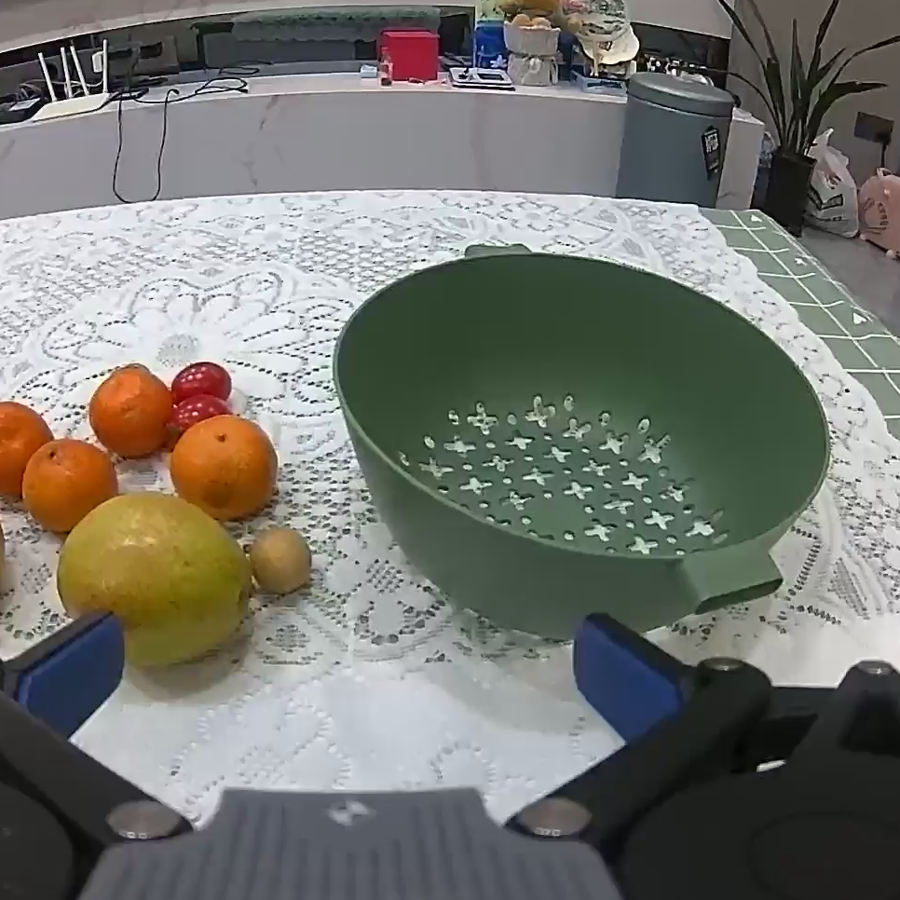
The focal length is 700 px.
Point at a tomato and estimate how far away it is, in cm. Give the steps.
Position in the image: (203, 377)
Opposite edges: (171, 385), (230, 379)
Size in pixels = √((230 − 171)² + (385 − 379)²) = 59 px
True size ≈ 3.1 cm
Distance from the camera = focal length × true size / size in pixels = 700 × 3.1 / 59 = 36.8 cm
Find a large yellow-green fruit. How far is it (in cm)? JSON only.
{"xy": [146, 558], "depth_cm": 22.3}
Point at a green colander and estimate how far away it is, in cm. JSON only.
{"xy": [576, 436], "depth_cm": 34.4}
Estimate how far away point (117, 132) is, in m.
1.51
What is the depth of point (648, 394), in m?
0.33
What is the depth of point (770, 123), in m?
1.56
